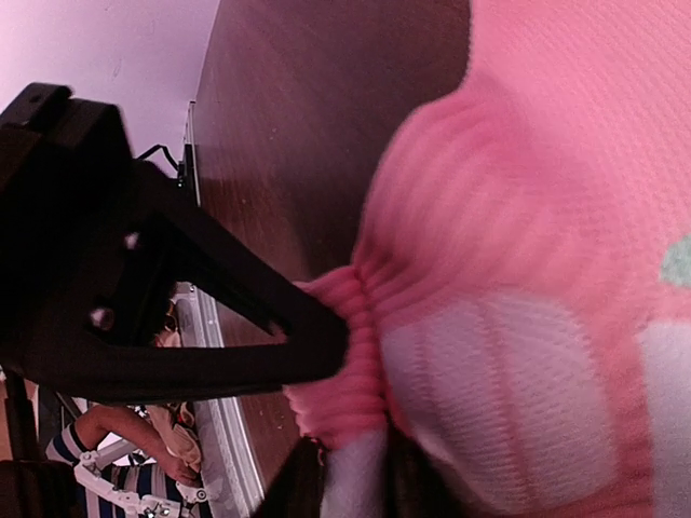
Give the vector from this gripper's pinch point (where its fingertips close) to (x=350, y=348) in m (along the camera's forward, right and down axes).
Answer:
(0.001, -0.002, -0.031)

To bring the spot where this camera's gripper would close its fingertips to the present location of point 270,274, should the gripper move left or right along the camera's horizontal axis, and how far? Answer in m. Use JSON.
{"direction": "left", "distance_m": 0.022}

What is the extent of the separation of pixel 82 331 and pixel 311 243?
90mm

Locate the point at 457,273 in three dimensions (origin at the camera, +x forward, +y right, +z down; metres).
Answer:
(0.069, 0.020, 0.003)

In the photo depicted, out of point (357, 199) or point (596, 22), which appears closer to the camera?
point (596, 22)

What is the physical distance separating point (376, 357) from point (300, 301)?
0.024 metres

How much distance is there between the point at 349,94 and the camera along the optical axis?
0.375 ft

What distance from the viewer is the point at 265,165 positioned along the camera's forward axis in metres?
0.188

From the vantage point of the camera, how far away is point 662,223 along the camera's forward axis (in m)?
0.039

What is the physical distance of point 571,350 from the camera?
48 mm

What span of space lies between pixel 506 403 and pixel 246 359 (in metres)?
0.058

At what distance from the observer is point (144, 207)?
0.084 m

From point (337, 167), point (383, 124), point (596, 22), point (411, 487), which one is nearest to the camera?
point (596, 22)

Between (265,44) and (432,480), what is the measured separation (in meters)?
0.231

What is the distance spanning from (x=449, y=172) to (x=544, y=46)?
0.031 m

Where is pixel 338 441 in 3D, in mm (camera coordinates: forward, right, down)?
(79, -3, 43)

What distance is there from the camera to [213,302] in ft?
1.082

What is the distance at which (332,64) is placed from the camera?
12.4 centimetres

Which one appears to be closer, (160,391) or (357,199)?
(160,391)

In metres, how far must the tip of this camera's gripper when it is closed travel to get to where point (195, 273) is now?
0.073

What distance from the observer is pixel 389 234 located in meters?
0.086

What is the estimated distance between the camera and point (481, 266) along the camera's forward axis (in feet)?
0.208

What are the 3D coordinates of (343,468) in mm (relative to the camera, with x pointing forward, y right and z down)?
(74, -2, 49)

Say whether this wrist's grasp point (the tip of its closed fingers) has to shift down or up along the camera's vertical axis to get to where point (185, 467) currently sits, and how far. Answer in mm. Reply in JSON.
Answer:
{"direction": "down", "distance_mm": 357}

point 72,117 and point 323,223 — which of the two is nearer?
point 72,117

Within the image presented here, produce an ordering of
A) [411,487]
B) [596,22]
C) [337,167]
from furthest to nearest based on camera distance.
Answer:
[337,167] → [411,487] → [596,22]

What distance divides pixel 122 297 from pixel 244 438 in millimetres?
224
